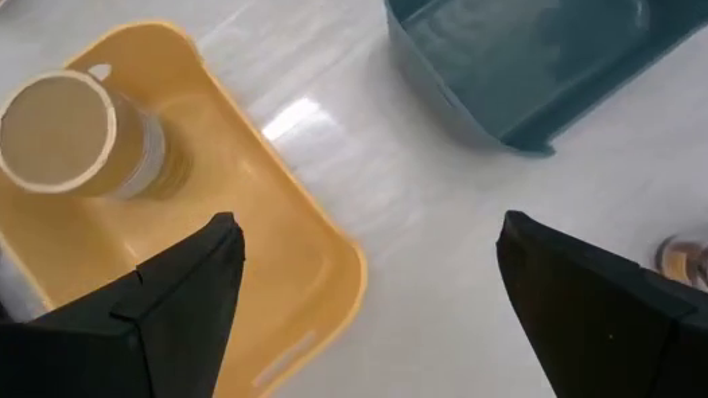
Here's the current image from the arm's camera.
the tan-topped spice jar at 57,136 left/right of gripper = left
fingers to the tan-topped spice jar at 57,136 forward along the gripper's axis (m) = 0.102
